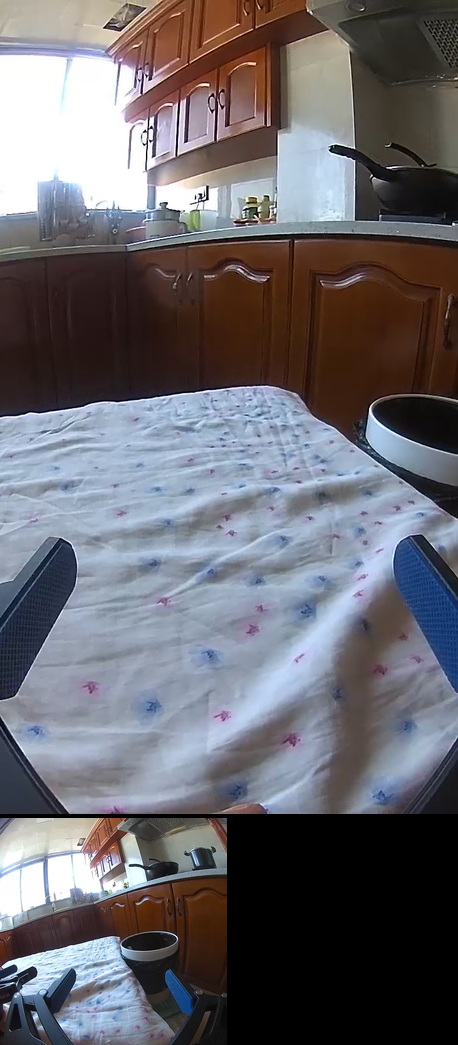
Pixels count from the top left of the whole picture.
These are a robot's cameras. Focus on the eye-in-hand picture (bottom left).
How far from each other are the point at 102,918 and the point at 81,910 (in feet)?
1.249

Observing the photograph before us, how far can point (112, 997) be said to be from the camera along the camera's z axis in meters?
0.176

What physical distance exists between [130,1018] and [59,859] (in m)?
2.832

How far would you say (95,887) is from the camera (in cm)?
228.3

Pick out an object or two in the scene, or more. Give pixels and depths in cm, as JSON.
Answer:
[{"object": "long countertop", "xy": [196, 873], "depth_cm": 35.0}]

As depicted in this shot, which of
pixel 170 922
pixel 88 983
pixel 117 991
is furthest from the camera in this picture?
pixel 170 922

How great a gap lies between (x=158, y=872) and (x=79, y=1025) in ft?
3.368

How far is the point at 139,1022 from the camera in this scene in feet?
0.368

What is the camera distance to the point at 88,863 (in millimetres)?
1904

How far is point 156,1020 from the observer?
113mm

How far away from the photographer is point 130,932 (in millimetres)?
1068

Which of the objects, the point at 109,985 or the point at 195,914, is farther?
the point at 195,914

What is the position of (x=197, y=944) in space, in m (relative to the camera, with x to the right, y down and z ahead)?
(0.487, 0.069, 0.484)

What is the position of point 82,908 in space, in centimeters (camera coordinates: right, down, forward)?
(-50.1, -36.5, 164.1)

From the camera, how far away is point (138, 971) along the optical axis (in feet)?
0.928

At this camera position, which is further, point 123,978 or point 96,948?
point 96,948

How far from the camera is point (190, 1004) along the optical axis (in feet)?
0.155

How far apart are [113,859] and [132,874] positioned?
471mm
